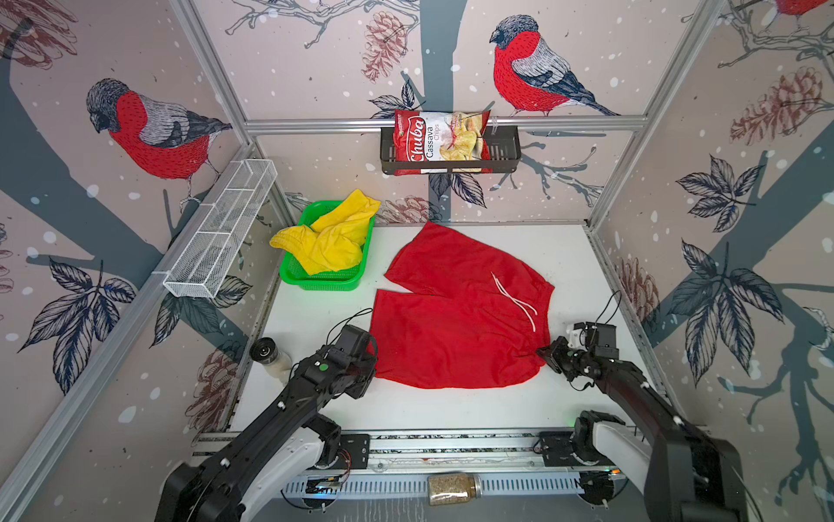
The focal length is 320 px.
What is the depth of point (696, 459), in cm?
44.5
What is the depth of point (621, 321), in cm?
97.2
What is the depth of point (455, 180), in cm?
114.2
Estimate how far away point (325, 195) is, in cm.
115.9
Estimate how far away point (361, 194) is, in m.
1.16
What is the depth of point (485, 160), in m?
0.92
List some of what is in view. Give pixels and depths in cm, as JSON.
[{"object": "yellow shorts", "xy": [334, 240], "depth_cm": 106.1}, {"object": "green plastic basket", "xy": [292, 272], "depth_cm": 102.0}, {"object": "red Chuba chips bag", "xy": [418, 135], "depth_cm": 89.0}, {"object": "white wire mesh basket", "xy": [249, 179], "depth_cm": 93.1}]
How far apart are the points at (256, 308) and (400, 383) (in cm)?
55.4
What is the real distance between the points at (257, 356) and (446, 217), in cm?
79.2
